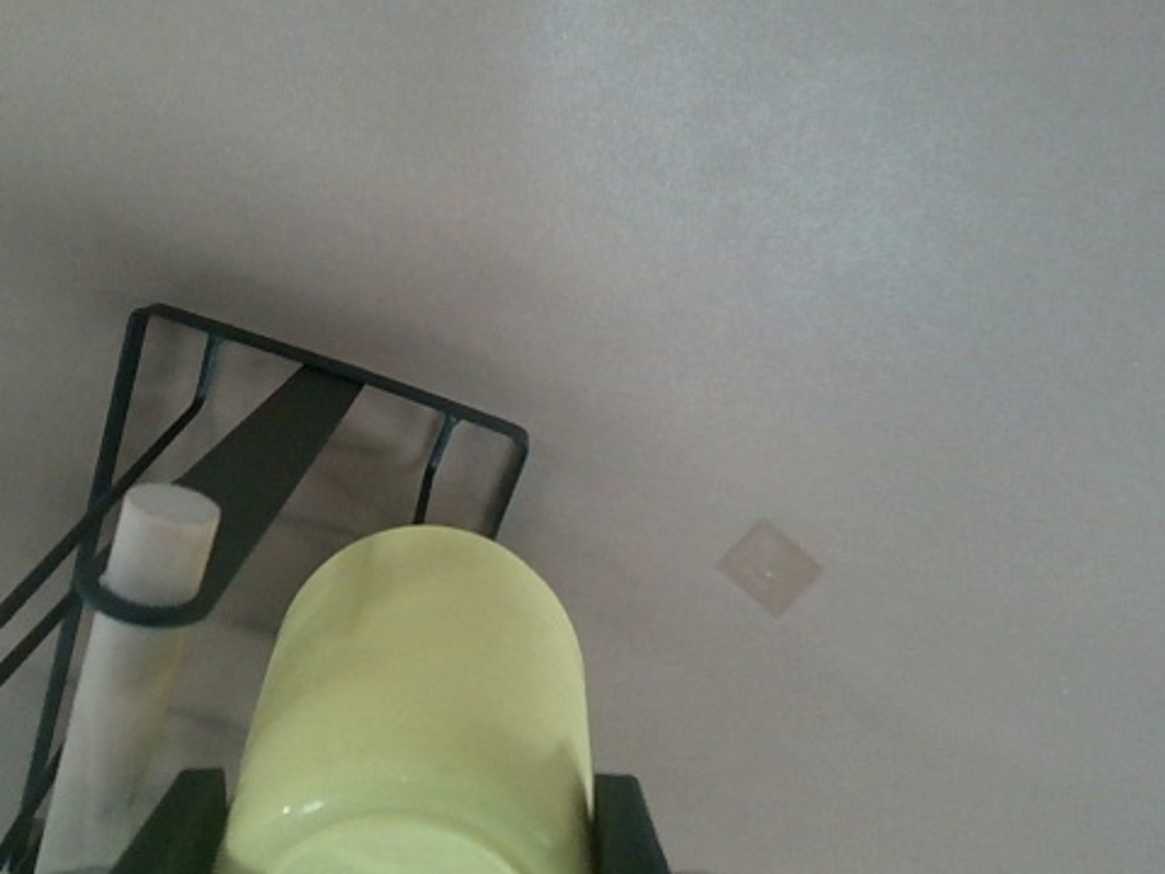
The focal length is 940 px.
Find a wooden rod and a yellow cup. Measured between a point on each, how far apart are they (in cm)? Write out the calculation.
Wooden rod: pixel (158, 559), depth ~ 13.2 cm
Yellow cup: pixel (413, 719), depth ~ 13.6 cm
Gap across the image ~ 4.3 cm
Depth gap = 13.6 - 13.2 = 0.4 cm
Distance = sqrt(gap across the image**2 + depth gap**2) = sqrt(4.3**2 + 0.4**2) = 4.3 cm
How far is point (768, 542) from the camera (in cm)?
31.3
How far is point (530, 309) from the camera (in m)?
0.293
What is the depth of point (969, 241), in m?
0.282
